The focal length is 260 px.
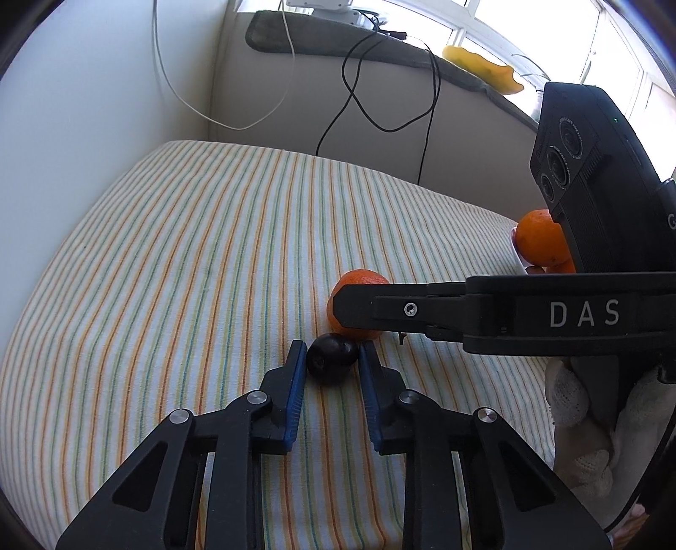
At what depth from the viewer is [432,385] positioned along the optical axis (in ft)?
0.411

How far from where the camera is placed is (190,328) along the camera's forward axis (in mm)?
112

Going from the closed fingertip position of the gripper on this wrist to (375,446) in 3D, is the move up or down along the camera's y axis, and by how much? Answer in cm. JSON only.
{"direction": "down", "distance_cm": 1.7}

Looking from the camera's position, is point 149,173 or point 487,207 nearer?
point 149,173

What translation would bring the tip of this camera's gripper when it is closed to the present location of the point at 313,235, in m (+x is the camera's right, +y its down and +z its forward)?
(-0.013, -0.067, 0.048)

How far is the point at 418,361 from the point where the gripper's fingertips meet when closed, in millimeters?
49

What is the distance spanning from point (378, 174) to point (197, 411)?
0.271 metres

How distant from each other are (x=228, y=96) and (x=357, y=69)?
0.215 meters

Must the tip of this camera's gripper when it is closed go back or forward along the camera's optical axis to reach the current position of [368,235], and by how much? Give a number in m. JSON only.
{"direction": "forward", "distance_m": 0.065}

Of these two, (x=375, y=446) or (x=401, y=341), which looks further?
(x=401, y=341)

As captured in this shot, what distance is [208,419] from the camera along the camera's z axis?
0.232 feet

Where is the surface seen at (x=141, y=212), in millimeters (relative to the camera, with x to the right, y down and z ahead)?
(-142, -51, 149)

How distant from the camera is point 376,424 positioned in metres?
0.073

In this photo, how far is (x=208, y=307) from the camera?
0.402ft

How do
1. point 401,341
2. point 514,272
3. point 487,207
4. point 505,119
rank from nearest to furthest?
point 401,341
point 514,272
point 505,119
point 487,207

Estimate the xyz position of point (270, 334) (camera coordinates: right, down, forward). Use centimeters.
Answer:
(-3.1, 2.6, 12.3)

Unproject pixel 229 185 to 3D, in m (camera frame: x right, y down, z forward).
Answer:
(-0.085, -0.079, 0.191)

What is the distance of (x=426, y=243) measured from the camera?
0.693 feet

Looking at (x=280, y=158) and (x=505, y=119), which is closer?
(x=280, y=158)

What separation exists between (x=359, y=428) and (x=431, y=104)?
47.6 cm

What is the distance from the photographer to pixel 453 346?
149 mm

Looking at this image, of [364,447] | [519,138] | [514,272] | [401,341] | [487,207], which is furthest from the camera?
[487,207]

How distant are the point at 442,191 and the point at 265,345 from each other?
51.5 cm

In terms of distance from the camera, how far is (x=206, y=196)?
0.577 ft

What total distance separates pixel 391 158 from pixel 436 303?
0.436m

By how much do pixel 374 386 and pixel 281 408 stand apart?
0.034 metres

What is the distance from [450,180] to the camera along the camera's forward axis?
0.475 metres
